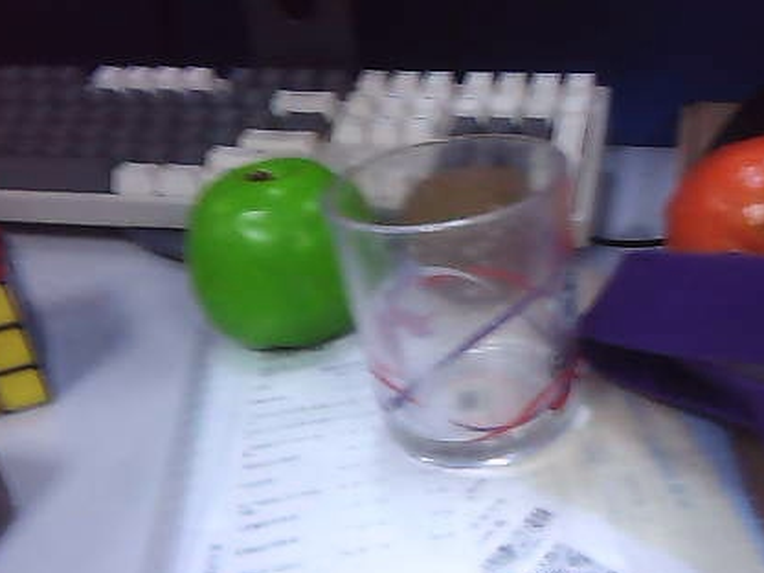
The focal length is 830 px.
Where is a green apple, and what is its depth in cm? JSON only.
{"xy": [259, 250], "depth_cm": 32.3}
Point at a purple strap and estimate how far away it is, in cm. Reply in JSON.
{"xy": [680, 329], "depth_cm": 26.0}
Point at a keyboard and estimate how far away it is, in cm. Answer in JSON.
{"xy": [116, 146], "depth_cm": 45.2}
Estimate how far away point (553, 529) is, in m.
0.265
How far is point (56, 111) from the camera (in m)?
0.487
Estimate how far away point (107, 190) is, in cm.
43.0
